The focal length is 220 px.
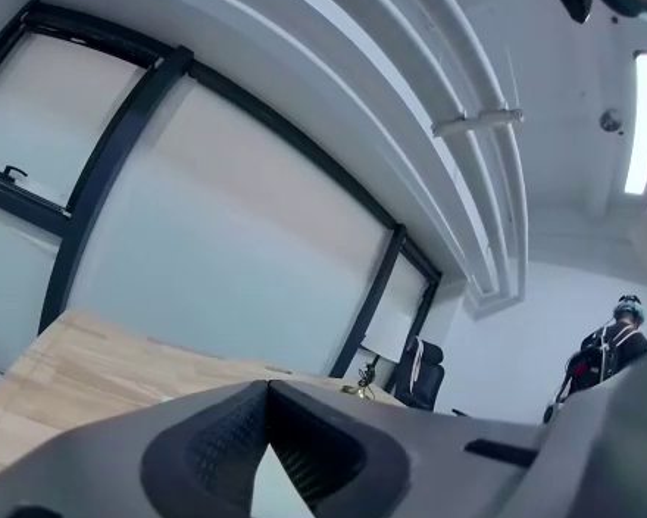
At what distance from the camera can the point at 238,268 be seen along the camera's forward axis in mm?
963

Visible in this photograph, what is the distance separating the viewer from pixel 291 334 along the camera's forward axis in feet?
3.894

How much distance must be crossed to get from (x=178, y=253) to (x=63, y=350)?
0.635 meters

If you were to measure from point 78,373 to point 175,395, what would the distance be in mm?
183

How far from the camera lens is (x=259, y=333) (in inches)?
41.81

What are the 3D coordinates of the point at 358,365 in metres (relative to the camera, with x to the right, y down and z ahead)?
(0.279, 0.775, 1.569)

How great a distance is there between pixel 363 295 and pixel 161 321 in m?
1.218

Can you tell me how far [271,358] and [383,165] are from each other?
115.1 cm

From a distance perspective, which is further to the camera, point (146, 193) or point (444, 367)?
point (444, 367)

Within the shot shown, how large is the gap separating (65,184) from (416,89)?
142.4 cm

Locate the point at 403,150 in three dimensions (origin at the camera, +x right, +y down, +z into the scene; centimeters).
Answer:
(44.3, -57.0, 115.7)

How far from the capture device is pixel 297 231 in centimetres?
114.0

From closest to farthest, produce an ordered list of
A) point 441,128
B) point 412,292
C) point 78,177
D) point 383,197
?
1. point 78,177
2. point 441,128
3. point 383,197
4. point 412,292

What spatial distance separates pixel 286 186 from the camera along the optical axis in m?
1.074

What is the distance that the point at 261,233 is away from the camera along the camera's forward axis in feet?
3.328

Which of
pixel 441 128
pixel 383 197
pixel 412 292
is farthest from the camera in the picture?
pixel 412 292

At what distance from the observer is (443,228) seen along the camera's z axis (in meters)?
1.479

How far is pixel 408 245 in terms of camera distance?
166.1cm

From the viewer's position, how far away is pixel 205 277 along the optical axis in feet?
2.846

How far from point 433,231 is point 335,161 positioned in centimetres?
78.5

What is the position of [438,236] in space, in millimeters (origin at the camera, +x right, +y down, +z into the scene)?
(777, -156, 1493)

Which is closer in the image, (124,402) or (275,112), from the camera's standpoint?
(124,402)
